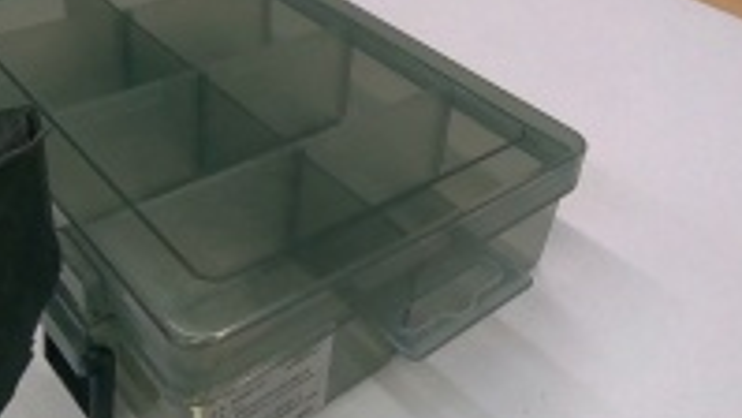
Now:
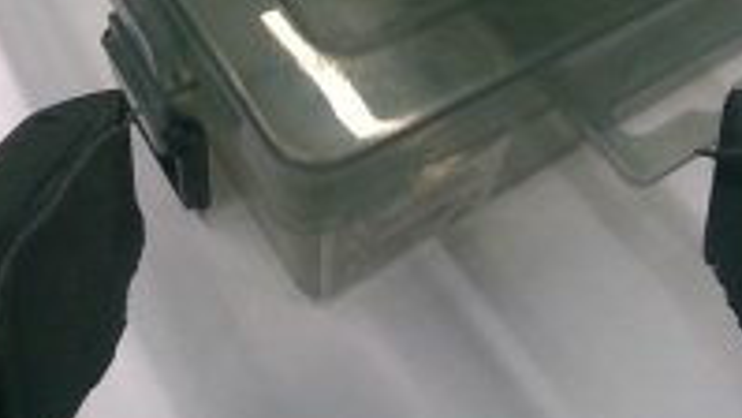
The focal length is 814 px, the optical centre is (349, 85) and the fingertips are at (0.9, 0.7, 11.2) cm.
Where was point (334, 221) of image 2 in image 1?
[209, 394]
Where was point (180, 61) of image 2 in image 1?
[102, 299]
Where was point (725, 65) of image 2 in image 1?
[471, 284]
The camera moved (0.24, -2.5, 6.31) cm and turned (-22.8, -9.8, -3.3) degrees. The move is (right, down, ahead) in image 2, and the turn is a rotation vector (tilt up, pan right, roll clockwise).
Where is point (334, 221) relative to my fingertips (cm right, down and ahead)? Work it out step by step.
Match in image 1: (209, 394)
Lens distortion: small
Corrected for the turn = (209, 394) rotated by (22.8, 9.8, 3.3) degrees = (348, 50)
Disparity in y = 50 - 221 = -171 px
Pixels from centre = 50 - 85 = -35 px
Depth = (focal length · move down - pixels from centre · move ahead) / disparity = (814 · (-2.5) - (-35) · 6.31) / (-171) = (-2035 - (-220.85)) / (-171) = -1814.15 / (-171) = 10.6 cm
Right of the camera = (x - centre x) · depth / focal length = (334 - 349) · 10.6 / 814 = -0.2 cm
Down from the camera = (y - centre y) · depth / focal length = (221 - 85) · 10.6 / 814 = 1.8 cm
Offset = (right, down, depth) - fingertips = (-0.2, 1.8, 10.6) - (0.9, 0.7, 11.2) = (-1.1, 1.1, -0.6) cm
Between the fingers? yes
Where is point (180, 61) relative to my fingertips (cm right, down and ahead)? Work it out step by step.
Match in image 1: (102, 299)
Lens distortion: small
Corrected for the turn = (102, 299) rotated by (22.8, 9.8, 3.3) degrees = (251, -43)
Disparity in y = -43 - 61 = -104 px
Pixels from centre = -43 - 85 = -128 px
Depth = (focal length · move down - pixels from centre · move ahead) / disparity = (814 · (-2.5) - (-128) · 6.31) / (-104) = (-2035 - (-807.68)) / (-104) = -1227.32 / (-104) = 11.8 cm
Right of the camera = (x - centre x) · depth / focal length = (180 - 349) · 11.8 / 814 = -2.4 cm
Down from the camera = (y - centre y) · depth / focal length = (61 - 85) · 11.8 / 814 = -0.3 cm
Offset = (right, down, depth) - fingertips = (-2.4, -0.3, 11.8) - (0.9, 0.7, 11.2) = (-3.3, -1.0, 0.6) cm
Between the fingers? maybe
